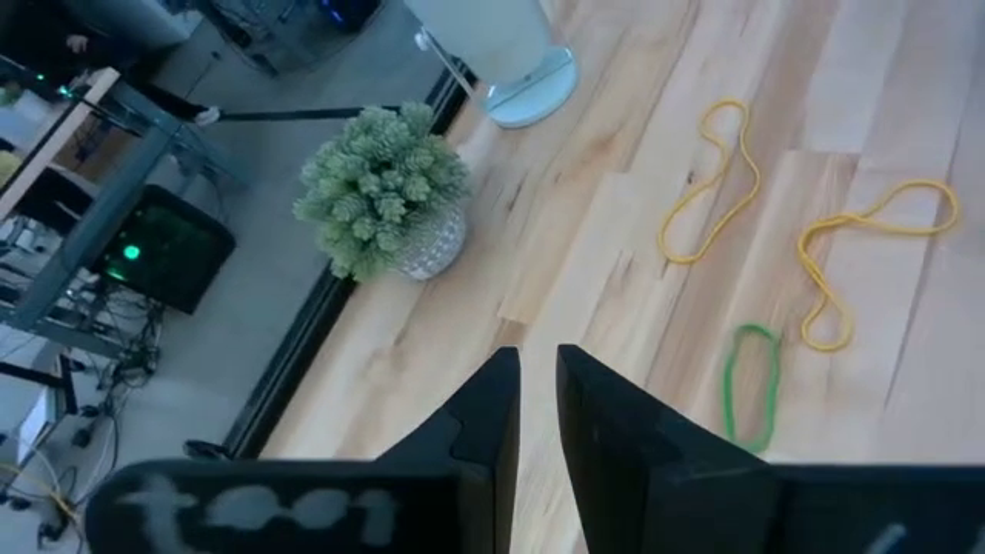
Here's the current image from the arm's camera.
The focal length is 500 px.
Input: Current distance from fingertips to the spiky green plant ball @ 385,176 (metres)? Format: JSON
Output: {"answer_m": 0.308}
